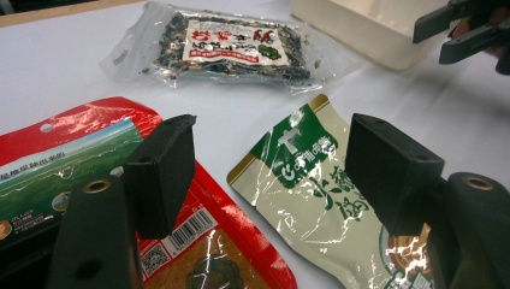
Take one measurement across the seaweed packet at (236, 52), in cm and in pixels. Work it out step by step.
Physical size ~ 30.2 cm
Edge pixels: (122, 39), (357, 66)
Size in the image = sqrt((357 - 122)**2 + (66 - 39)**2) = 237 px
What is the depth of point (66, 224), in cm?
6.0
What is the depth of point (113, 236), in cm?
5.7
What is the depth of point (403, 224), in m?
0.080
